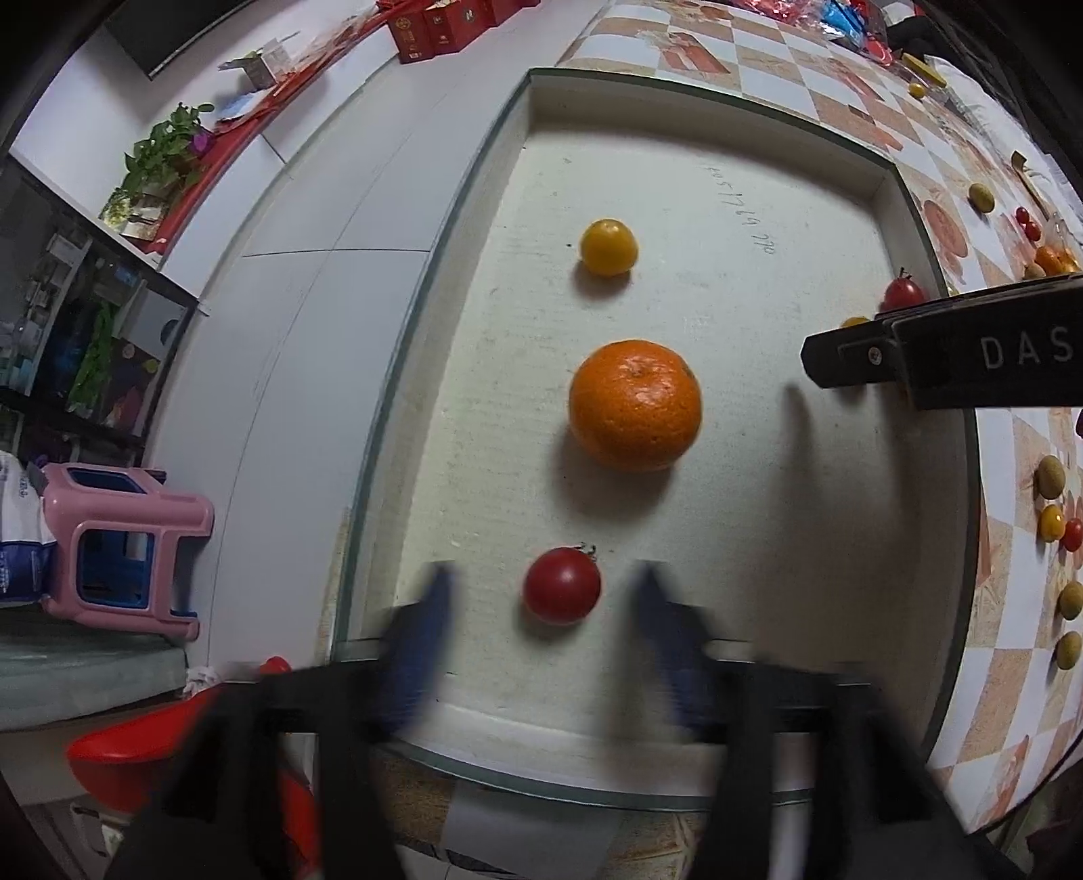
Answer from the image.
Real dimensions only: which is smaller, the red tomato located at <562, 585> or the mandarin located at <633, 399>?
the red tomato
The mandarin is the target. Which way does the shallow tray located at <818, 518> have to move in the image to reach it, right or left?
left
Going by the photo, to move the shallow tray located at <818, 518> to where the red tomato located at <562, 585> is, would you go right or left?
left
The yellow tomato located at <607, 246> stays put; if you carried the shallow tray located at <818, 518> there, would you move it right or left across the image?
left
